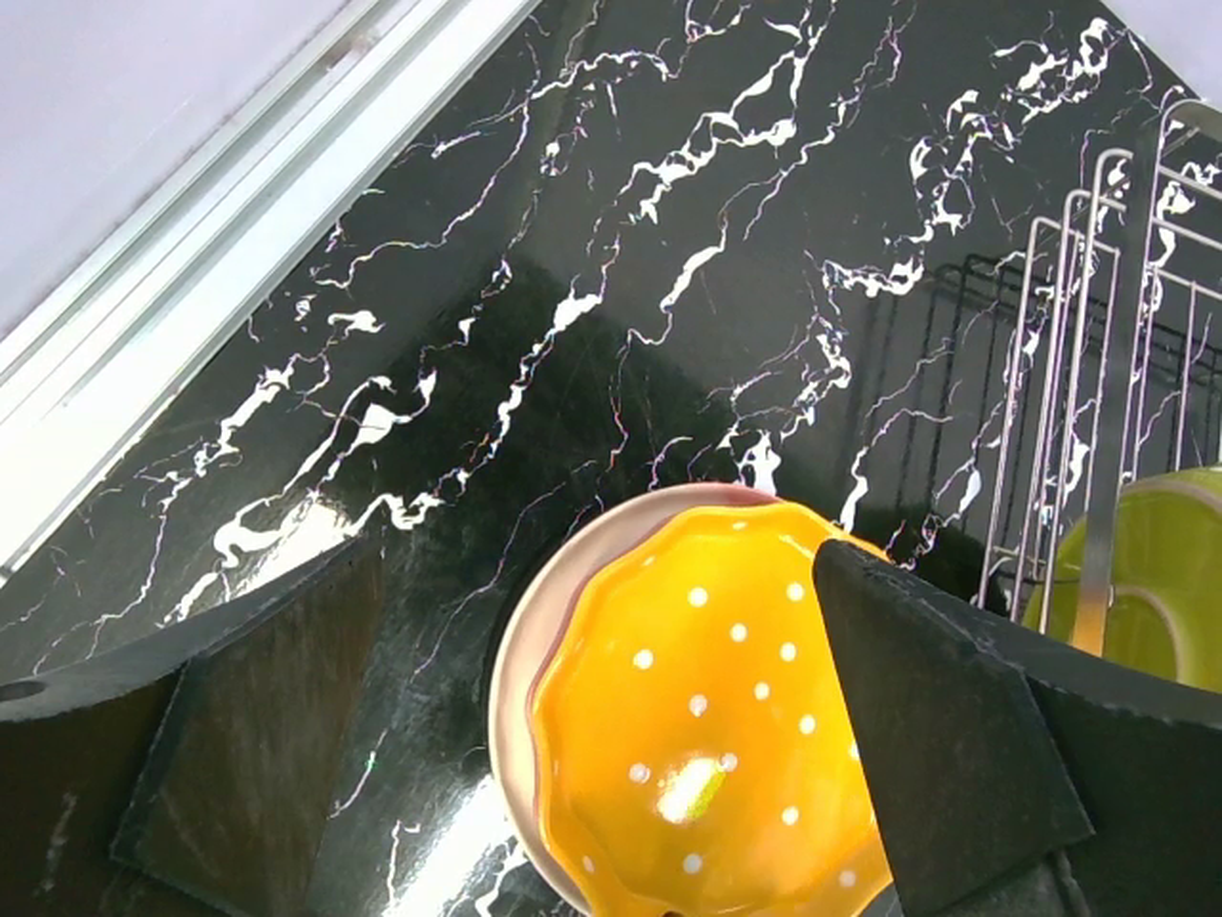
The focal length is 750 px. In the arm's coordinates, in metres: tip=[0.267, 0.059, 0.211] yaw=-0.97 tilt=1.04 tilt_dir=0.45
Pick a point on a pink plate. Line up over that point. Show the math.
Pink plate: pixel (512, 673)
Spot straight below the gripper: (496, 572)
Error right in the picture ≈ 0.006 m
Error up in the picture ≈ -0.043 m
Picture right, in the arm's axes = (cos(yaw), sin(yaw)) = (cos(-0.97), sin(-0.97)) = (0.565, -0.825)
Picture up, in the arm's axes = (-sin(yaw), cos(yaw)) = (0.825, 0.565)
Move = error right × picture right + error up × picture up = 0.006 × (0.565, -0.825) + (-0.043) × (0.825, 0.565) = (-0.032, -0.029) m
Target = tip + move = (0.267, 0.059) + (-0.032, -0.029) = (0.235, 0.030) m
Distance to move = √((-0.032)² + (-0.029)²) = 0.043 m
Lined up to begin with (within 0.02 m)? 0.043 ≥ 0.02, so no
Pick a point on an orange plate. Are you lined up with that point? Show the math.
Orange plate: pixel (707, 747)
Spot straight below the gripper: (496, 572)
Error right in the picture ≈ 0.089 m
Error up in the picture ≈ -0.075 m
Picture right, in the arm's axes = (cos(yaw), sin(yaw)) = (cos(-0.97), sin(-0.97)) = (0.565, -0.825)
Picture up, in the arm's axes = (-sin(yaw), cos(yaw)) = (0.825, 0.565)
Move = error right × picture right + error up × picture up = 0.089 × (0.565, -0.825) + (-0.075) × (0.825, 0.565) = (-0.012, -0.116) m
Target = tip + move = (0.267, 0.059) + (-0.012, -0.116) = (0.255, -0.057) m
Distance to move = √((-0.012)² + (-0.116)²) = 0.117 m
Lined up (within 0.02 m)? 0.117 ≥ 0.02, so no
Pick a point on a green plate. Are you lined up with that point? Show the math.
Green plate: pixel (1169, 574)
Spot straight below the gripper: (496, 572)
Error right in the picture ≈ 0.242 m
Error up in the picture ≈ 0.001 m
Picture right, in the arm's axes = (cos(yaw), sin(yaw)) = (cos(-0.97), sin(-0.97)) = (0.565, -0.825)
Picture up, in the arm's axes = (-sin(yaw), cos(yaw)) = (0.825, 0.565)
Move = error right × picture right + error up × picture up = 0.242 × (0.565, -0.825) + 0.001 × (0.825, 0.565) = (0.138, -0.199) m
Target = tip + move = (0.267, 0.059) + (0.138, -0.199) = (0.405, -0.140) m
Distance to move = √(0.138² + (-0.199)²) = 0.242 m
Lined up (within 0.02 m)? 0.242 ≥ 0.02, so no
